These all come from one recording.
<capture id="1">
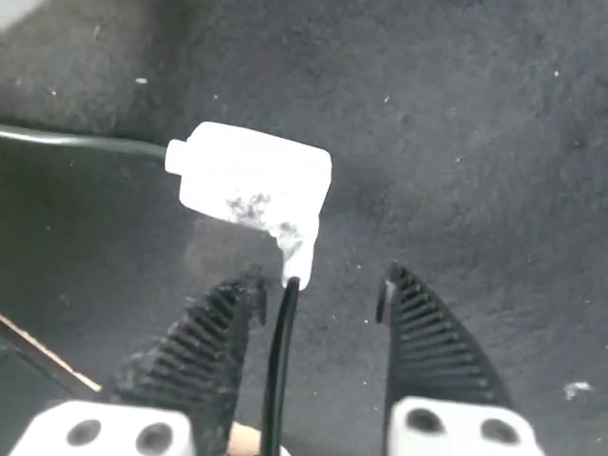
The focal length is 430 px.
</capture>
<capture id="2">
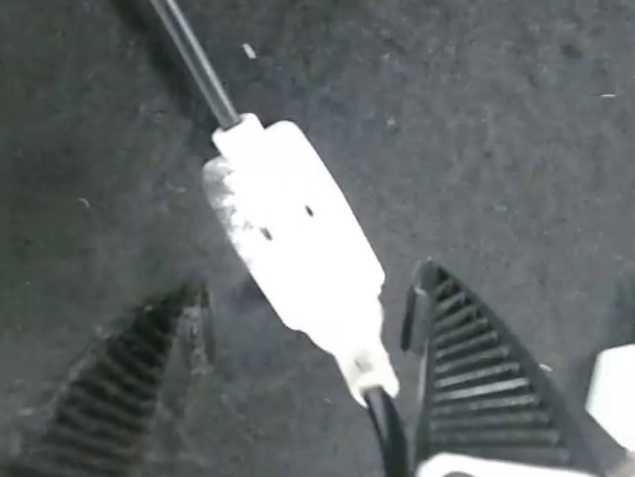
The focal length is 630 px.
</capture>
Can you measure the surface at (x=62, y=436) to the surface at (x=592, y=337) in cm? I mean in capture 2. about 19.5 cm
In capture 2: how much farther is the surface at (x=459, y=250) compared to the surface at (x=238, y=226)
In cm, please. about 4.2 cm
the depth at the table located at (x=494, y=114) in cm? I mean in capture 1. about 14.8 cm
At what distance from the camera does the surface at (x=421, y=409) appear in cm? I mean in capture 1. about 7.7 cm
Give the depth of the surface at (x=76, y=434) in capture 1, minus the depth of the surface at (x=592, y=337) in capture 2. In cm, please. -15.8 cm
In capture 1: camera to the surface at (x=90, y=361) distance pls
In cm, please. about 22.2 cm
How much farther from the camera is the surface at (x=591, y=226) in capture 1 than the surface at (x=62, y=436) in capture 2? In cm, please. 7.9 cm
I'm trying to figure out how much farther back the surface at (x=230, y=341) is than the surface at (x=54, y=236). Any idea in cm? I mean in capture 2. about 3.1 cm
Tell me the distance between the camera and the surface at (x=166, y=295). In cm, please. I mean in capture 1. about 19.7 cm
